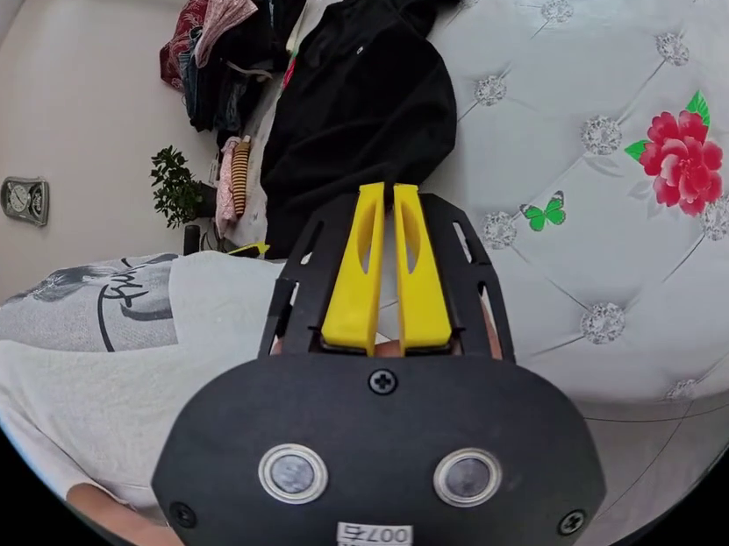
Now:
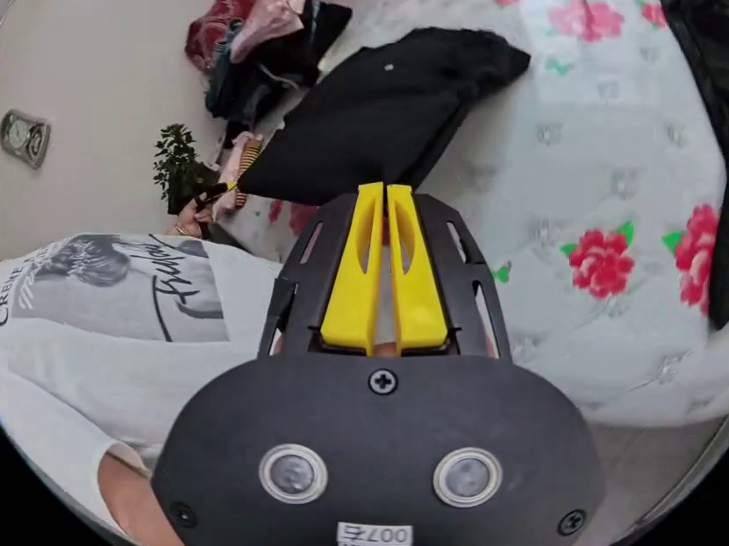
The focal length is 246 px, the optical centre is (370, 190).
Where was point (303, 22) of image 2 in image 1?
[256, 4]
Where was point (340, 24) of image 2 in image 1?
[299, 0]
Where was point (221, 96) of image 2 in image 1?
[199, 106]
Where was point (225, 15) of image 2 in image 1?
[190, 30]
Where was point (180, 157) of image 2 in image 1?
[177, 181]
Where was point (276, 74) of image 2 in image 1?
[246, 67]
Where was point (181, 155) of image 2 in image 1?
[177, 179]
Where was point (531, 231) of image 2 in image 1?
[576, 134]
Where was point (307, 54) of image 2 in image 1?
[270, 37]
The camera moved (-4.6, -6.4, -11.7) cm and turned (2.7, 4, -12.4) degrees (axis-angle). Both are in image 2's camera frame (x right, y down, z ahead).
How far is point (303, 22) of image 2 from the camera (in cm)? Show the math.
Match in image 1: (256, 4)
Lens distortion: too large to triangulate
Depth ~ 83.7 cm
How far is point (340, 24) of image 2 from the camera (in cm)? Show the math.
Match in image 1: (299, 0)
Lens distortion: too large to triangulate
Depth ~ 97.6 cm
